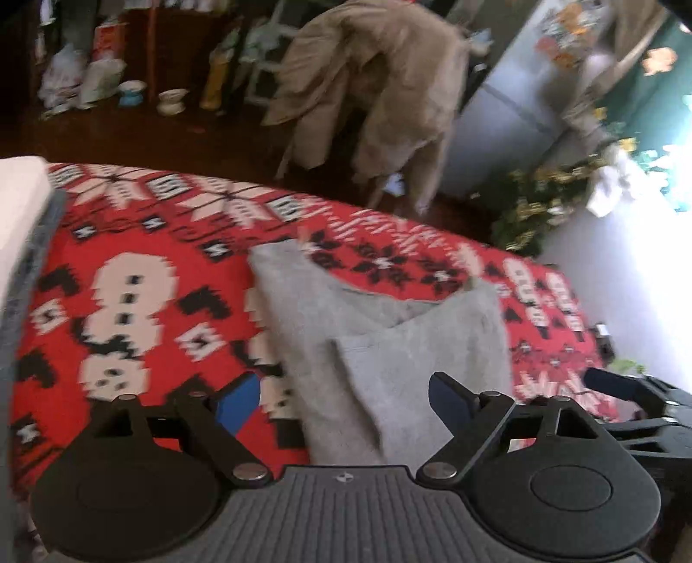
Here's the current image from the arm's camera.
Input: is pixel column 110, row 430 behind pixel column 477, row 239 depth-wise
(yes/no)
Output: no
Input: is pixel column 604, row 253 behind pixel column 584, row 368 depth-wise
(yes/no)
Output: yes
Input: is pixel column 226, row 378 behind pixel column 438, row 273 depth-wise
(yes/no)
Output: no
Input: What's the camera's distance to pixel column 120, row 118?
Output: 104.2 cm
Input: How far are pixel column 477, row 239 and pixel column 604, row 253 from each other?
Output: 66.1 cm
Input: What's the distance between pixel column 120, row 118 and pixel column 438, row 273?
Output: 158.4 cm
